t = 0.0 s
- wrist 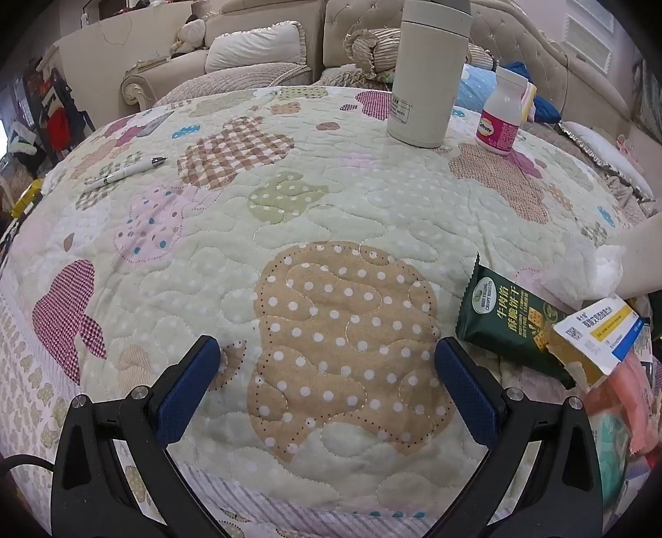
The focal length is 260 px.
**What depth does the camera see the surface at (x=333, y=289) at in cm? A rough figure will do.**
approximately 13 centimetres

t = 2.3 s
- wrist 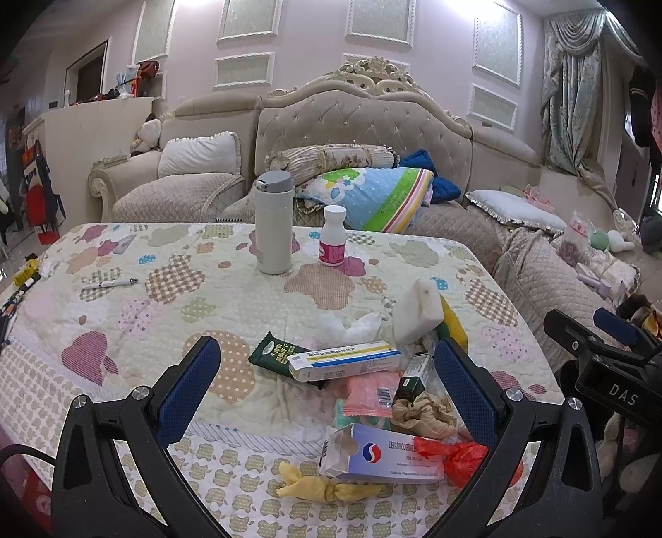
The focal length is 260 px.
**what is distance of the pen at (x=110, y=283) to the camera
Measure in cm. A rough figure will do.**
approximately 36 centimetres

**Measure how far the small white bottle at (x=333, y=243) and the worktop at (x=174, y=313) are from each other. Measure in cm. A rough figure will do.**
approximately 30 centimetres

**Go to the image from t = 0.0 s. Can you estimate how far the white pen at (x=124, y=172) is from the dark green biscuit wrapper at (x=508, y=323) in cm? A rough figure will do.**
approximately 37 centimetres

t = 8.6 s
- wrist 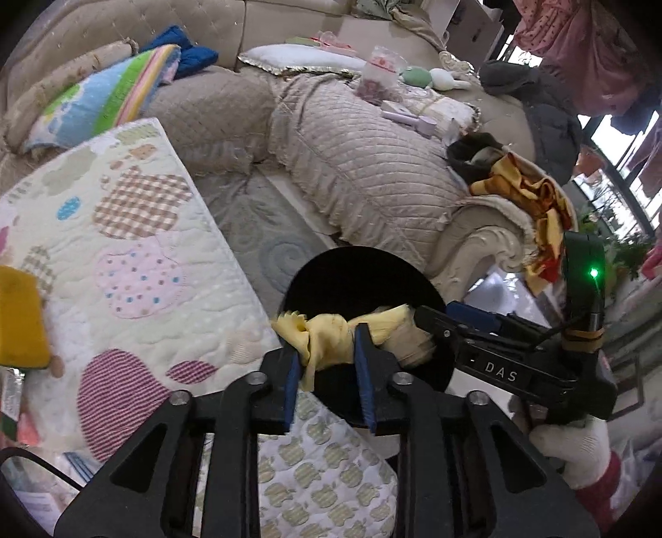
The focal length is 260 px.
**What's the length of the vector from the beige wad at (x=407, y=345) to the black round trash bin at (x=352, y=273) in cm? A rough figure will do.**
approximately 11 centimetres

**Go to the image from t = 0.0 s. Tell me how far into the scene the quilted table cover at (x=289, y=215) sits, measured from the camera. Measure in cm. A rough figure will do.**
approximately 16 centimetres

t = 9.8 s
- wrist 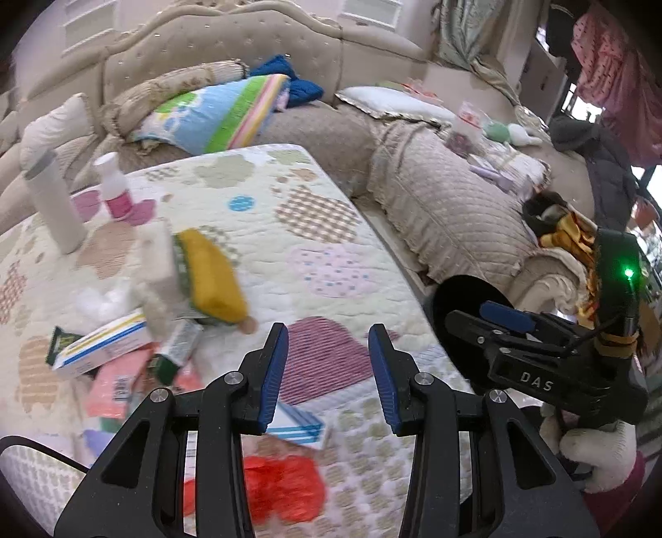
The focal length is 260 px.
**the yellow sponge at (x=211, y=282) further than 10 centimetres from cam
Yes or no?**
yes

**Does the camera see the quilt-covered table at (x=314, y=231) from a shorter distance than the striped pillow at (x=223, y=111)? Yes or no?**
yes

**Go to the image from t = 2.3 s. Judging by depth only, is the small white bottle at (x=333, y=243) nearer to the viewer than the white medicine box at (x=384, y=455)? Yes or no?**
no

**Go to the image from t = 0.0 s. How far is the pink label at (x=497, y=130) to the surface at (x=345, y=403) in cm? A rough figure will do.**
approximately 31 centimetres

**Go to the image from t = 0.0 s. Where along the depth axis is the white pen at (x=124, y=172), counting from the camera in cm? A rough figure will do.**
approximately 21 centimetres

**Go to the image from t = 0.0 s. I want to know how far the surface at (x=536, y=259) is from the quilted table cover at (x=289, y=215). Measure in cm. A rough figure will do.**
approximately 18 centimetres

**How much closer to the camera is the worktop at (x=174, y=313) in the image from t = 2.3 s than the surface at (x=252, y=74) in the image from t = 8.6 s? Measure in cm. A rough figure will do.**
64 centimetres

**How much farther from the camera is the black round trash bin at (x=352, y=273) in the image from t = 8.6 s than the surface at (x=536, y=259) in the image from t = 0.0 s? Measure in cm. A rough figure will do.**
17 centimetres

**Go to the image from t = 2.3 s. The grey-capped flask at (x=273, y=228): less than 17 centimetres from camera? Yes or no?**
no

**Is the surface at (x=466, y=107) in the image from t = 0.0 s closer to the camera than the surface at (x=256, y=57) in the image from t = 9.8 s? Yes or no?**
yes

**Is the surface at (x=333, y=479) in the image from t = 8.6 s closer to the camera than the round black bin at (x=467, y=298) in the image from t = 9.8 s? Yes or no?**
yes

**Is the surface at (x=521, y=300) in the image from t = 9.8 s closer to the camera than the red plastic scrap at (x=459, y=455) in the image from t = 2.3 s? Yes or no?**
no

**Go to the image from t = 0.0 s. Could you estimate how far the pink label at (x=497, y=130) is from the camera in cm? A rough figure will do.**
approximately 21 centimetres

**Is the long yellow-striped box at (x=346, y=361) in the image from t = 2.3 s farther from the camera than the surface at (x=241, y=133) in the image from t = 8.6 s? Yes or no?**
no

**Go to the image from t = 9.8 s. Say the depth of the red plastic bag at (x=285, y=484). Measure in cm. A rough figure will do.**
approximately 13 centimetres

